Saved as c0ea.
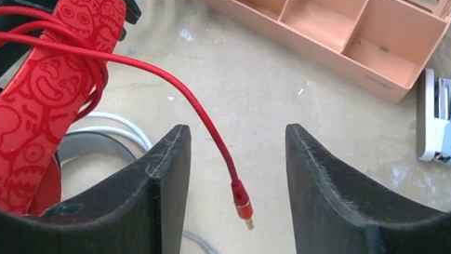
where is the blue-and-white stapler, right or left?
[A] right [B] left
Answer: [A] right
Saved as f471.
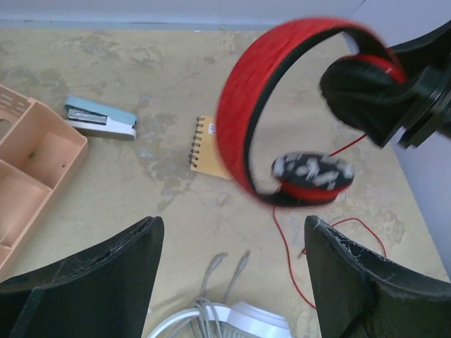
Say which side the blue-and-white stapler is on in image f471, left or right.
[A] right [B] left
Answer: [B] left
